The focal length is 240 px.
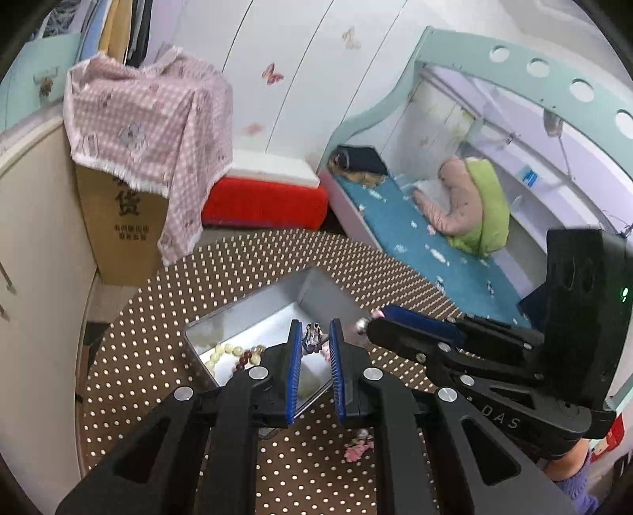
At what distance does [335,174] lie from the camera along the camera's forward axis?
4.681ft

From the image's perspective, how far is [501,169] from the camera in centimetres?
137.8

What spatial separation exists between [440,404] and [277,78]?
1.50 m

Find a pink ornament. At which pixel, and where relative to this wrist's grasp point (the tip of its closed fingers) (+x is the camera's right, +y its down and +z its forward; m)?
(358, 452), offset (0.039, 0.141, 0.051)

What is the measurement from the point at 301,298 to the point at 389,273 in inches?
7.39

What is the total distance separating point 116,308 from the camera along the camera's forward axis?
2.535 feet

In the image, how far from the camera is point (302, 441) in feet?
0.58

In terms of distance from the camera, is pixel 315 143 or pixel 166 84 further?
pixel 315 143

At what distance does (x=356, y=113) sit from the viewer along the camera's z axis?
1.35 m

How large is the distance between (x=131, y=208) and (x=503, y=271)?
2231mm

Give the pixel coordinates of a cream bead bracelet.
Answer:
(228,353)

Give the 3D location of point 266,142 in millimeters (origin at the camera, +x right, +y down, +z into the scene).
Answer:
(-316, -761, 1350)

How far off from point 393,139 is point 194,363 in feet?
5.96

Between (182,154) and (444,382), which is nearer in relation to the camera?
(444,382)

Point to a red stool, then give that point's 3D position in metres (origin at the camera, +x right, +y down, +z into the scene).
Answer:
(265, 202), at (-0.276, -0.337, 1.249)

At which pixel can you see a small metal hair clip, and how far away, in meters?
(313, 339), 0.132 meters

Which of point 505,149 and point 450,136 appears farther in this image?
point 450,136

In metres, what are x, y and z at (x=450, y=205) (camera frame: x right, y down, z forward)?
(0.847, -0.386, 1.368)

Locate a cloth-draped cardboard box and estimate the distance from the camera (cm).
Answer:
[123, 222], 67.1 cm

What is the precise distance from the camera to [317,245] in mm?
380

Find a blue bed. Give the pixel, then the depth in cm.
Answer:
[435,246], 125.6 cm

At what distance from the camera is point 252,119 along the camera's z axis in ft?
3.96

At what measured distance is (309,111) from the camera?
4.180 feet
